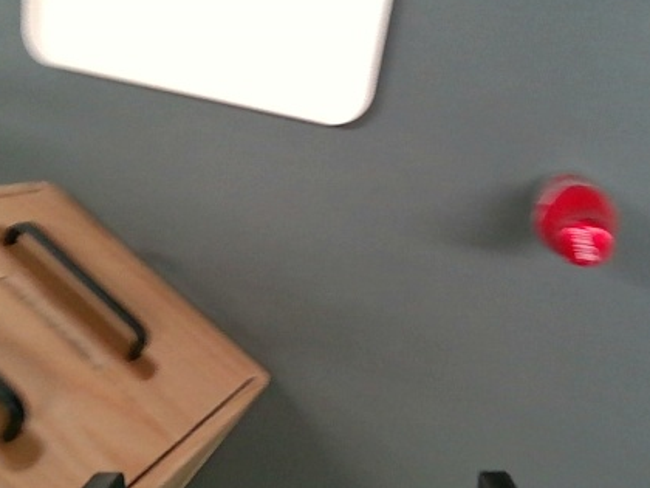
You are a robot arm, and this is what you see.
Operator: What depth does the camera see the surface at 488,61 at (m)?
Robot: Roughly 0.516 meters
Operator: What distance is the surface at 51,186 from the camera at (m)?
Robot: Roughly 0.675 meters
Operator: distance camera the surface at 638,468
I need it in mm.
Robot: Roughly 547 millimeters
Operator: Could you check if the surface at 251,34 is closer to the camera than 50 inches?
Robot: Yep
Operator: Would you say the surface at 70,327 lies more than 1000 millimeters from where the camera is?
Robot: Nope
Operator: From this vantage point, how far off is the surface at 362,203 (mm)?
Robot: Roughly 576 millimeters
